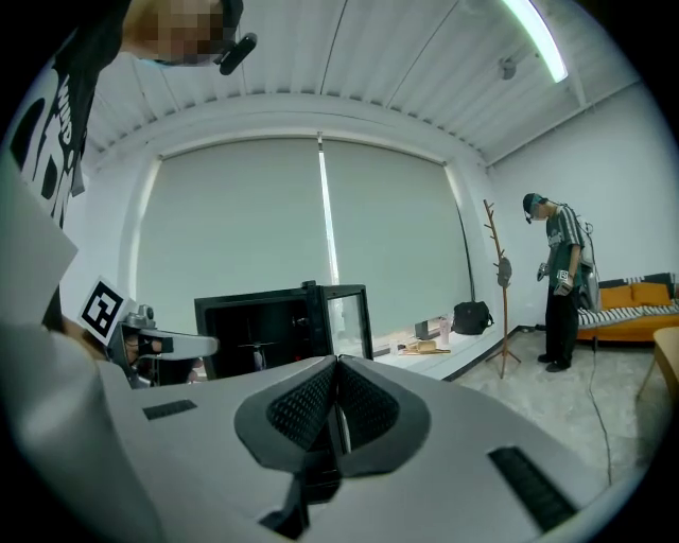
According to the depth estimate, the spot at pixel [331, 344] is 0.41 metres from the camera.
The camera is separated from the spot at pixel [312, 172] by 1.30 metres.
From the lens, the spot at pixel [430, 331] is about 1.45 metres away.
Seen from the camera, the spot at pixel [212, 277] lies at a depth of 1.02 metres.
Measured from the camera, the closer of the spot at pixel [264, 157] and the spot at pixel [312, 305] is the spot at pixel [312, 305].
